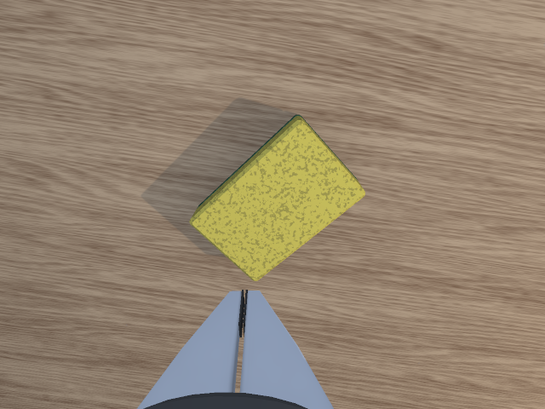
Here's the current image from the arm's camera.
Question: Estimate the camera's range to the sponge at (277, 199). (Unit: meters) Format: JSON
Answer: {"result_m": 0.198}

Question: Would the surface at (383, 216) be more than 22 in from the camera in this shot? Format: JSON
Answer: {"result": false}

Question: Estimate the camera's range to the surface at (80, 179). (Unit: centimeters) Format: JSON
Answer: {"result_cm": 22.4}

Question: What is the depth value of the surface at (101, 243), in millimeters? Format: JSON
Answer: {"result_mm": 241}

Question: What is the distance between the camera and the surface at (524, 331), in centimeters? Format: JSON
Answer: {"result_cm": 25.9}

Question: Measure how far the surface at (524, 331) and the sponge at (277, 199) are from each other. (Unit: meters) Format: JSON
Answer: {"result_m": 0.219}

